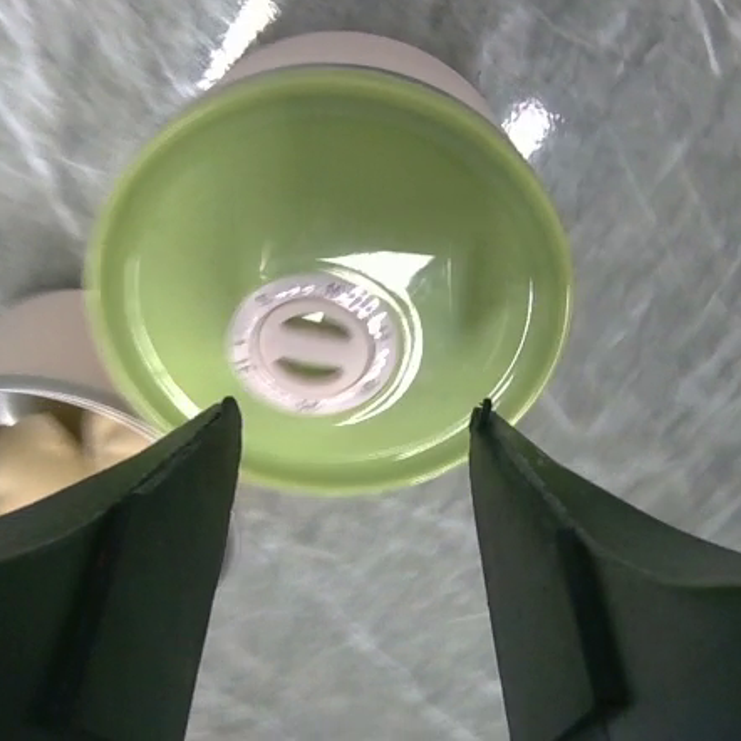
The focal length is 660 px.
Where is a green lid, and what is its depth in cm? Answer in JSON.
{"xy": [302, 178], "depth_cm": 13.9}
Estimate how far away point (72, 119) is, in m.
0.204
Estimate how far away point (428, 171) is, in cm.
14.0
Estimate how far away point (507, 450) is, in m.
0.114
